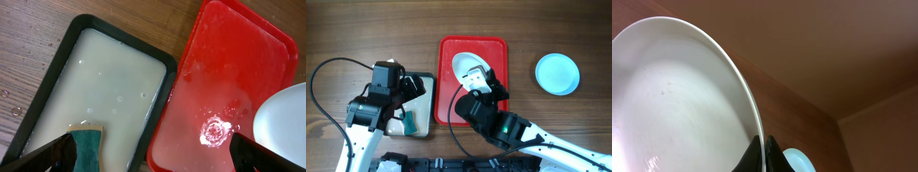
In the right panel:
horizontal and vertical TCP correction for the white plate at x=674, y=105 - Left: 75mm, up: 2mm.
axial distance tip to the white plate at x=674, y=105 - 39mm.
